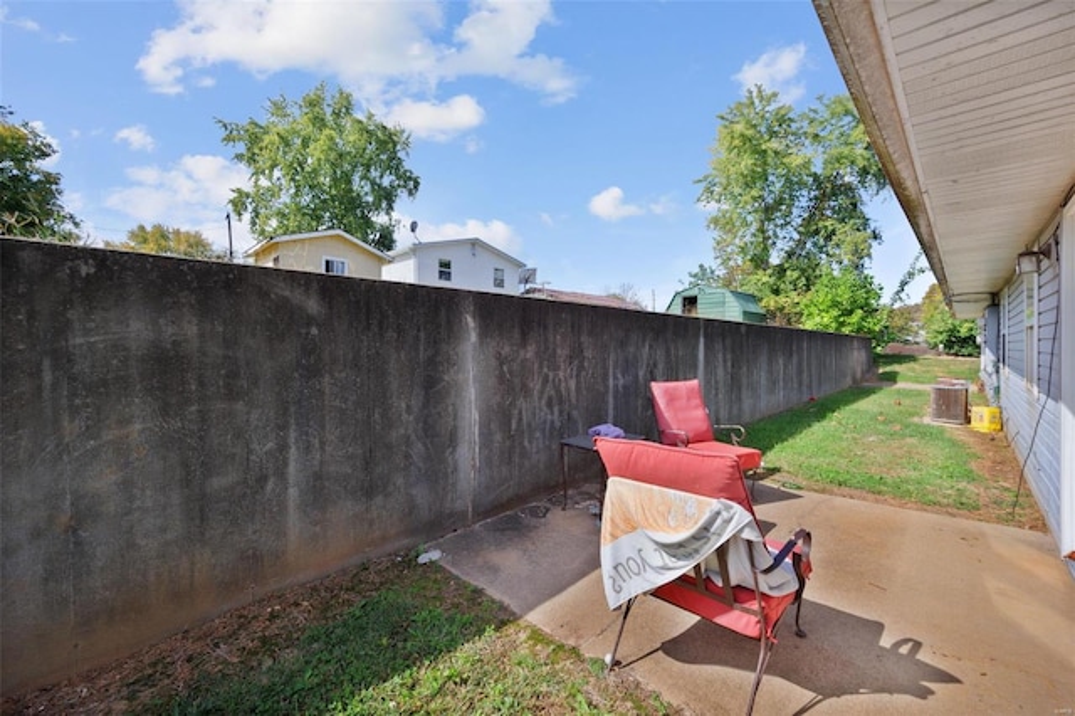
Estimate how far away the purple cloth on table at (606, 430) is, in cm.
404.7
